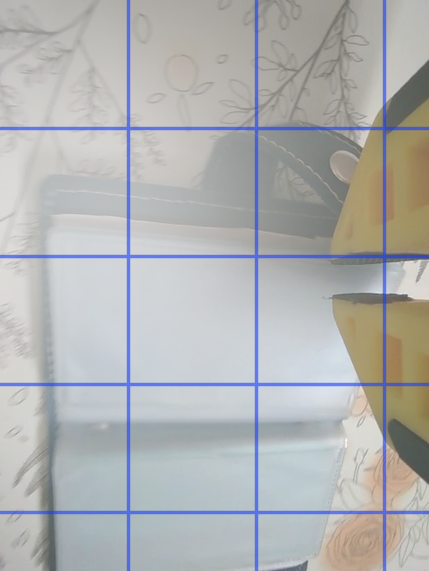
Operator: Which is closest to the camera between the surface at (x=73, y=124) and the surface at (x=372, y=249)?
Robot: surface at (x=372, y=249)
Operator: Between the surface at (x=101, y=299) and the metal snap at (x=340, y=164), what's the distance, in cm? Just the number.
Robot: 7.4
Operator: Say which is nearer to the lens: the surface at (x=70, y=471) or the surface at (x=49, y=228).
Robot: surface at (x=49, y=228)
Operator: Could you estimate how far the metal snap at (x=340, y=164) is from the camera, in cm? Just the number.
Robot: 9.5
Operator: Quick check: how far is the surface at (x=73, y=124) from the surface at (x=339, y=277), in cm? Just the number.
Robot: 8.4
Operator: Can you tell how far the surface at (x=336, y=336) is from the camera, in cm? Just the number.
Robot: 10.8
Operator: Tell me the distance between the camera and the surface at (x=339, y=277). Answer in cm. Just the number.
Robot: 9.9
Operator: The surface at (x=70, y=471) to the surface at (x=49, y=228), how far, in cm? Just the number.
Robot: 7.7
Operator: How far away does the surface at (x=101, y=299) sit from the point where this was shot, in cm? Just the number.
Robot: 9.1
